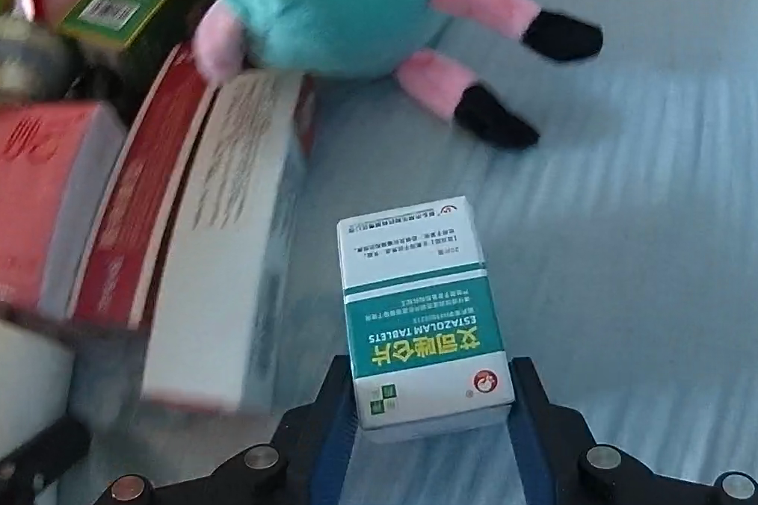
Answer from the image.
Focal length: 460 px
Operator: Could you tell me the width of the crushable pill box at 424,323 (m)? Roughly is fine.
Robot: ~0.04m.
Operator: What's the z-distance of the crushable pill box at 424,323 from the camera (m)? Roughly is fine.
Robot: ~0.11m.
